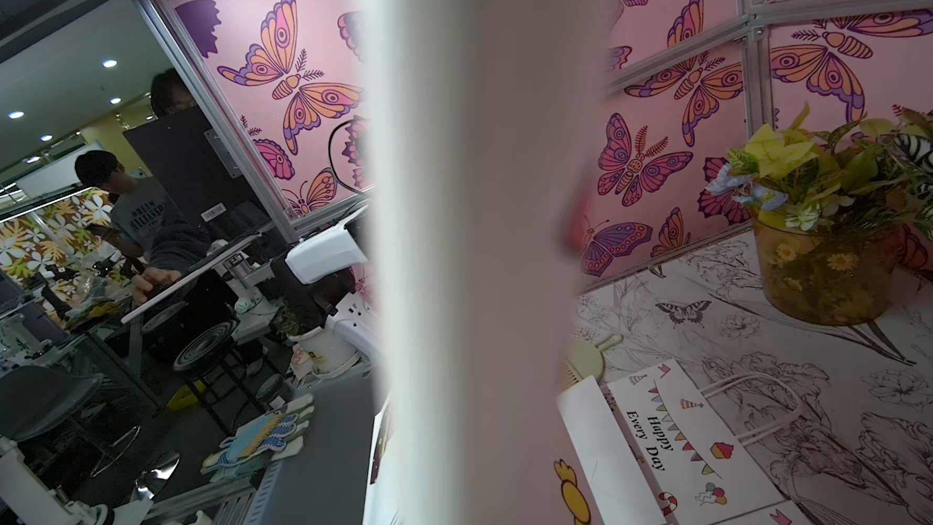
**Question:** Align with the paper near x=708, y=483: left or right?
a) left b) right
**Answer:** b)

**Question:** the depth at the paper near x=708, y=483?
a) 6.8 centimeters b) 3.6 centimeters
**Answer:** a)

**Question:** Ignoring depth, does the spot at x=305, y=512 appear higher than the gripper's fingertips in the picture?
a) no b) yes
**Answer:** a)

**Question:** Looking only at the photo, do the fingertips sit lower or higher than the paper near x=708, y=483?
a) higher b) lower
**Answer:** a)

